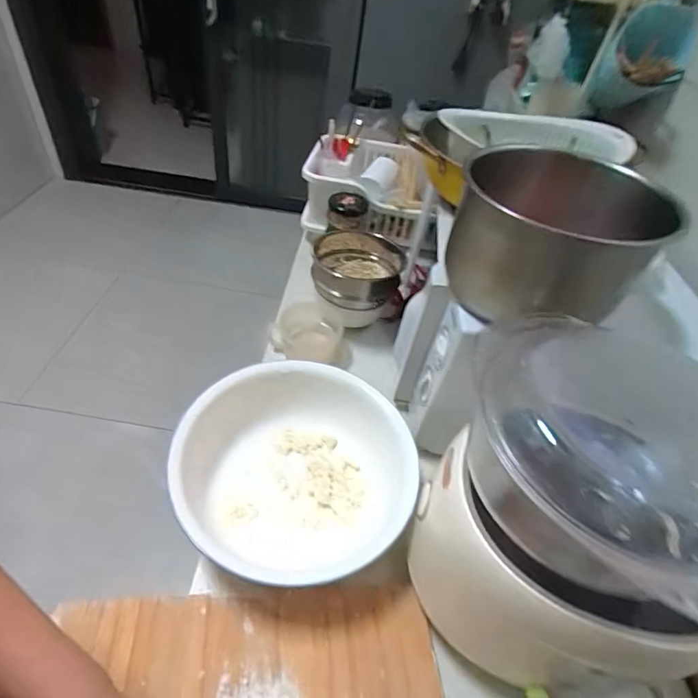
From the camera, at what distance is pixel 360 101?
1.13 meters

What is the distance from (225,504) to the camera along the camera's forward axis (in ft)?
1.81

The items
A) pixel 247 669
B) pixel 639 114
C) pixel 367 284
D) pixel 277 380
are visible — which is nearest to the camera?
pixel 247 669

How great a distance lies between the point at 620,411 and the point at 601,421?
0.02 metres

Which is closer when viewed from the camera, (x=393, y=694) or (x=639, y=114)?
(x=393, y=694)

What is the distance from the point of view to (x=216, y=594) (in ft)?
1.56

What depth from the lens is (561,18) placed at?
2.388 feet

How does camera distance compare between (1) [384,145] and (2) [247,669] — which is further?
(1) [384,145]

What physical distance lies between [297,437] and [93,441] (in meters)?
1.17

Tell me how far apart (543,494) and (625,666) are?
0.20m

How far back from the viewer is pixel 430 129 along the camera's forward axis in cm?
66.5

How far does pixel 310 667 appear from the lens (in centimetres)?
44.1

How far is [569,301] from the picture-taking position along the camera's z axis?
0.45 metres

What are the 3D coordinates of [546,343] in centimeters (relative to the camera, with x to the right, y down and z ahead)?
(15.6, -0.5, 35.5)

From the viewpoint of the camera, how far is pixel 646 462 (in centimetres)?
30.5

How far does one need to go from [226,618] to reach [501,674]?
28.7 cm

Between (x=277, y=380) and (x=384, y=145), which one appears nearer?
(x=277, y=380)

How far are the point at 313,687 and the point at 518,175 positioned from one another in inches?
23.50

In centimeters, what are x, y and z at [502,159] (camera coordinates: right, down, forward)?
(17.3, -21.6, 50.5)

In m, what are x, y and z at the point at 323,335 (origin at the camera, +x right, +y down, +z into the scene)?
(-0.048, -0.024, 0.778)

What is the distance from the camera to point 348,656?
1.476ft

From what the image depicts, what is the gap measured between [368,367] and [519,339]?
0.45m

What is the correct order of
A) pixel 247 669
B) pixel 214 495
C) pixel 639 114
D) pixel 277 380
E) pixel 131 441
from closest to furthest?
pixel 247 669, pixel 214 495, pixel 277 380, pixel 639 114, pixel 131 441
